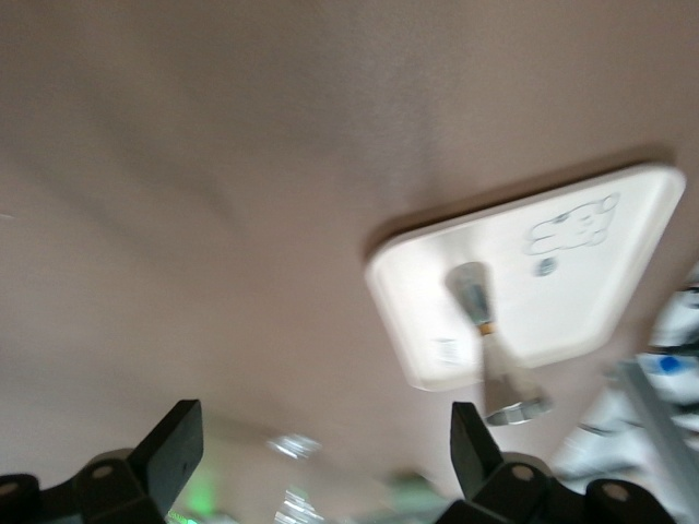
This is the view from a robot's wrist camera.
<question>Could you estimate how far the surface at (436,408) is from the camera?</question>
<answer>64.9 centimeters</answer>
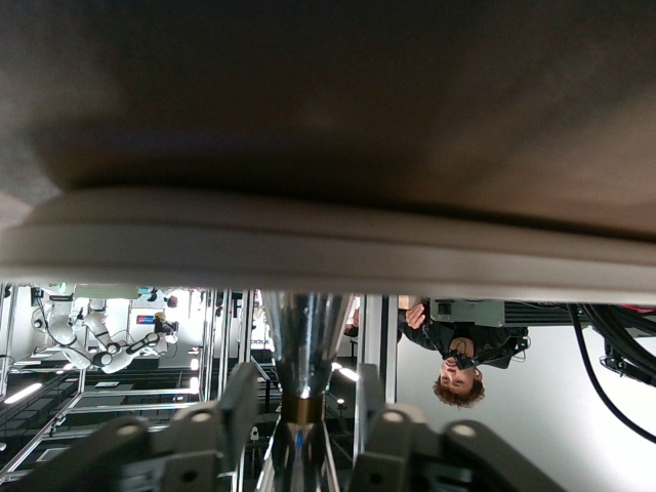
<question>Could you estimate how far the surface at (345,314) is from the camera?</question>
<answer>9.1 centimeters</answer>
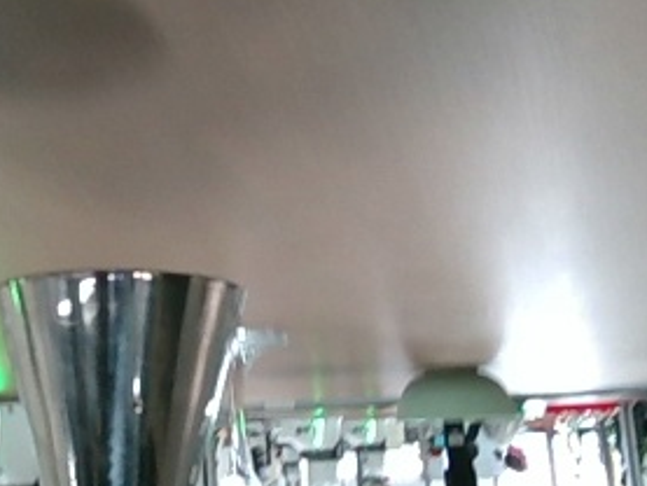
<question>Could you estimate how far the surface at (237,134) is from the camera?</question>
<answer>18.4 centimeters</answer>
